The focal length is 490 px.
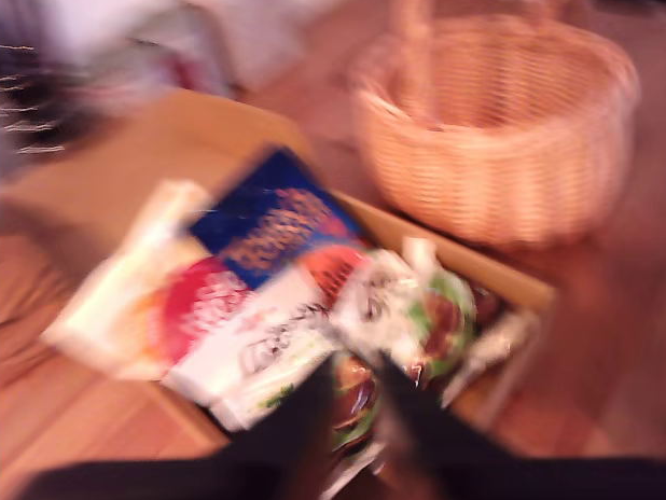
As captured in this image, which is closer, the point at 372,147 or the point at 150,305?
the point at 150,305

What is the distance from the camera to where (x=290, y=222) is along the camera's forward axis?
367mm

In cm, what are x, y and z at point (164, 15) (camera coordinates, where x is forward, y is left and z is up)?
(62.6, 21.2, 29.5)

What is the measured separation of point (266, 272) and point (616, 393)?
0.812 ft

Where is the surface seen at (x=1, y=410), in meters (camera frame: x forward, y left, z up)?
(0.401, 0.271, -0.131)

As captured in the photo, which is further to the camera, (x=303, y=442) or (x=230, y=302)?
(x=230, y=302)

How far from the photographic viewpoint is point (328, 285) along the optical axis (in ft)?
1.190

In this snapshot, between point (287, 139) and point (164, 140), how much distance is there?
6.71 inches

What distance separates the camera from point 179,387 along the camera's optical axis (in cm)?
31.1

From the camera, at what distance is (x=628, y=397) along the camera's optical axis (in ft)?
1.033

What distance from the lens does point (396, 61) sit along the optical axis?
0.442m

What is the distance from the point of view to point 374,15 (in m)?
0.786

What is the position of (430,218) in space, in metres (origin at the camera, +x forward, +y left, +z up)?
(0.395, -0.079, 0.026)

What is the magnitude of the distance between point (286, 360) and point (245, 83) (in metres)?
0.496

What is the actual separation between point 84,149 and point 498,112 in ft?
1.347

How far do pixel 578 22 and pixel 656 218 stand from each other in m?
0.375

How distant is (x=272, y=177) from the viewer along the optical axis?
372 millimetres

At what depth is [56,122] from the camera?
51.3cm

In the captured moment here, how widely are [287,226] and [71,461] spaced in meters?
0.233

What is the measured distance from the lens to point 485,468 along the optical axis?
0.056m

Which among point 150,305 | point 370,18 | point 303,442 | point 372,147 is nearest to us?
point 303,442

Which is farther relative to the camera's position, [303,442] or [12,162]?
[12,162]

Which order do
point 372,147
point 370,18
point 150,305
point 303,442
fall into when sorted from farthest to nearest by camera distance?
1. point 370,18
2. point 372,147
3. point 150,305
4. point 303,442
